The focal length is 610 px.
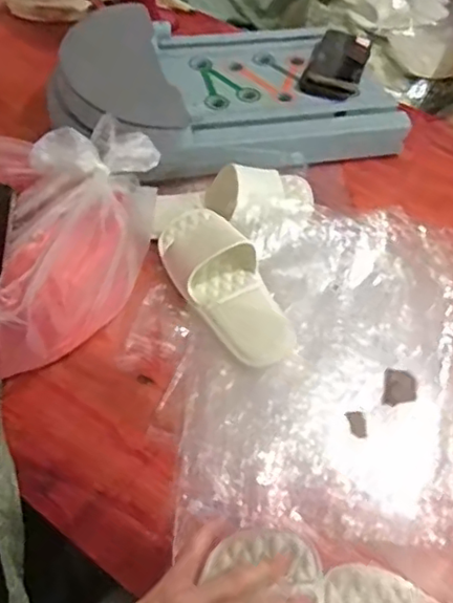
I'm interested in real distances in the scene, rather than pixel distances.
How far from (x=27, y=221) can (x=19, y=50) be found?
63.2 centimetres

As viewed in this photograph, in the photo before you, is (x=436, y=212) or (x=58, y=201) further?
(x=436, y=212)

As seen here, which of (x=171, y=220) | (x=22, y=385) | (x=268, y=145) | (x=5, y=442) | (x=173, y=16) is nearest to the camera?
(x=5, y=442)

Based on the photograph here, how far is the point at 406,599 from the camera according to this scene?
1.575 feet

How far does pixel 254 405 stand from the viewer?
66.2cm

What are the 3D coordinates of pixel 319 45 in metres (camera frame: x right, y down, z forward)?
(0.146, -0.406, 1.026)

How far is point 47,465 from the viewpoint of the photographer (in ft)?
2.081

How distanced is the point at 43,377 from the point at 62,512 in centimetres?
16.3

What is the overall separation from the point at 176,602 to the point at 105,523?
8.00 inches

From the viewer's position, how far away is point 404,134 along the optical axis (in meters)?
0.957

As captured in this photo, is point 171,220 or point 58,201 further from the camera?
point 171,220

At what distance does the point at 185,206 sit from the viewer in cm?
82.4

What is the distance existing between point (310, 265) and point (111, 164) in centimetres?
27.9

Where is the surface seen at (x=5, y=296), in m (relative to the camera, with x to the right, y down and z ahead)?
(-0.217, -0.005, 0.586)

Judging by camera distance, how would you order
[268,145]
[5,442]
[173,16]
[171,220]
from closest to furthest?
1. [5,442]
2. [171,220]
3. [268,145]
4. [173,16]

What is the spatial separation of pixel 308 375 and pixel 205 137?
375 mm

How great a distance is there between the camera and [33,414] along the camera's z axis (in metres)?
0.659

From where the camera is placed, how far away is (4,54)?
1.150m

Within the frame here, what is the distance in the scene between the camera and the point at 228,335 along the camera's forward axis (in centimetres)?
71.9

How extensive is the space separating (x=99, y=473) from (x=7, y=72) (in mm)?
862

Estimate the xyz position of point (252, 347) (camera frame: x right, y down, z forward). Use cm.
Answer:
(2.9, 5.5, 71.0)

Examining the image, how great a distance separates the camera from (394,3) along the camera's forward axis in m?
1.273

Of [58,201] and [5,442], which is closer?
[5,442]
